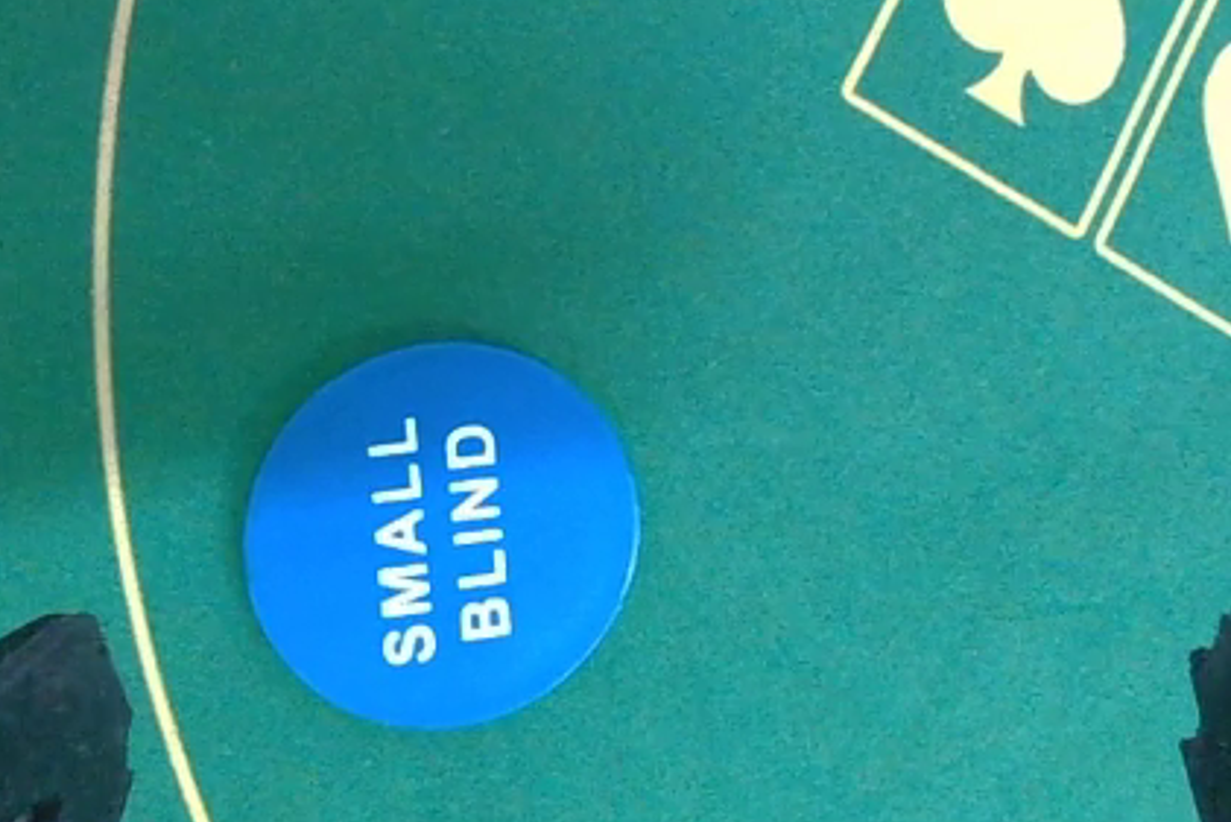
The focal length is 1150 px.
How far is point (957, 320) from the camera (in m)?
0.163
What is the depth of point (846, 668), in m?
0.160
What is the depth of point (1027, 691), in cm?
16.7
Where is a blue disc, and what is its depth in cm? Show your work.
Location: (442, 533)
Edges: (247, 535), (638, 535)
Apparent size = 638 − 247 = 391 px
Physical size ≈ 4.9 cm
Distance = focal length × physical size / apparent size = 1150 × 4.9 / 391 = 14.4 cm
